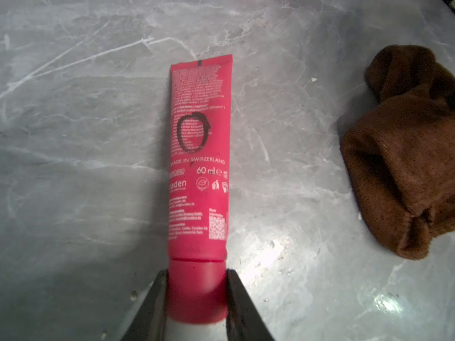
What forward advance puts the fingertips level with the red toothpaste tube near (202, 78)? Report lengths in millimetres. 68 millimetres
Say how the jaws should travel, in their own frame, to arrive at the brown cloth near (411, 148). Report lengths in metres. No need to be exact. 0.14 metres right / 0.04 metres up / 0.06 metres forward
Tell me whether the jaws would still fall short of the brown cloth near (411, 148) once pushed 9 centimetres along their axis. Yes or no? no
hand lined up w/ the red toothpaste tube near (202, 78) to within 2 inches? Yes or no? no
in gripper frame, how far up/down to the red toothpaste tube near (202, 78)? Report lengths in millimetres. 82 millimetres up
